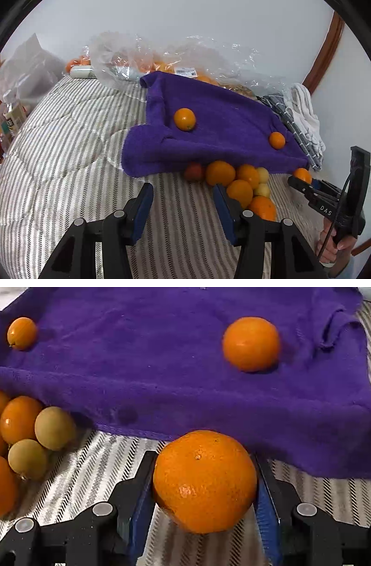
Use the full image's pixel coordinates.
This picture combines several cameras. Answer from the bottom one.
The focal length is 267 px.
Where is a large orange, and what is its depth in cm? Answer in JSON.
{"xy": [205, 480], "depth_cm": 8.9}
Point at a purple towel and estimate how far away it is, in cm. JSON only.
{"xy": [156, 356], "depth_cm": 20.0}
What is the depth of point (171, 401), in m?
0.132
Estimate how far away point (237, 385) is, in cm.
17.5
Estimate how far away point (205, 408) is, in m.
0.131
